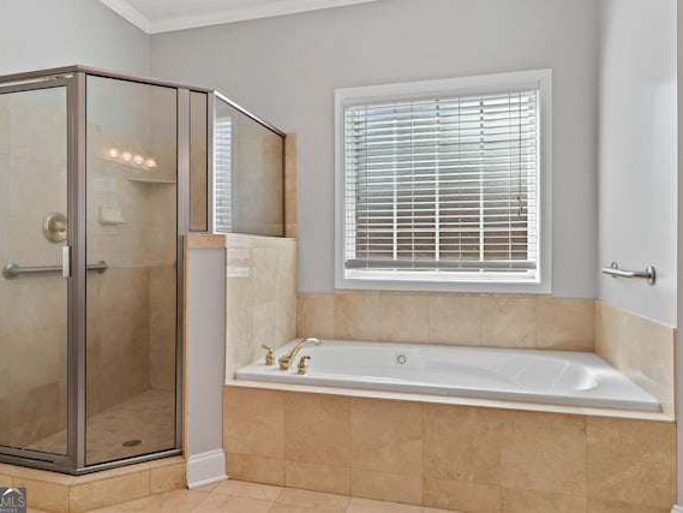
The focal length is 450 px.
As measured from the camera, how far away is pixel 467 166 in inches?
108

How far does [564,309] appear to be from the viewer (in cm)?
260

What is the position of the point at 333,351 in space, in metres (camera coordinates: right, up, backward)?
(-0.05, -0.57, -2.72)

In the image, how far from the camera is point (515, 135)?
2.69 meters

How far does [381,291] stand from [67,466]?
1828 mm

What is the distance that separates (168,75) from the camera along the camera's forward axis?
3.21m

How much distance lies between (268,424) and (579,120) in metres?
2.32

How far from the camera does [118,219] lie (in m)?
1.98

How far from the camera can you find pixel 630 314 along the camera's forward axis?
2.05 m

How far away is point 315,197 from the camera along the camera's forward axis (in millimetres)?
2960

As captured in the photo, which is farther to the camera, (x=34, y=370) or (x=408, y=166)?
(x=408, y=166)

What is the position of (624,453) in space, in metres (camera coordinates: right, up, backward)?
(1.05, -0.73, -1.70)

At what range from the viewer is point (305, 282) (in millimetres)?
2987

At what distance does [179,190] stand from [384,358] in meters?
1.50

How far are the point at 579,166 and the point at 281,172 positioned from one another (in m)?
1.77

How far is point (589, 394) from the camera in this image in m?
1.81

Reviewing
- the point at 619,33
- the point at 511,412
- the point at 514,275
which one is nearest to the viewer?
the point at 511,412

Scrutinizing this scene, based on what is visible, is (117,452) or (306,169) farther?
(306,169)

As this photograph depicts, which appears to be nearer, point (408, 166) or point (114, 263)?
point (114, 263)

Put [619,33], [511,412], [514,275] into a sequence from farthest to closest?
[514,275] > [619,33] > [511,412]

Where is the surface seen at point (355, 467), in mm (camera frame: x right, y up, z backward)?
(62, -911, -1956)

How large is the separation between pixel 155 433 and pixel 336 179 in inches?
69.4

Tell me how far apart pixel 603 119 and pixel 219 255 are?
2133 mm
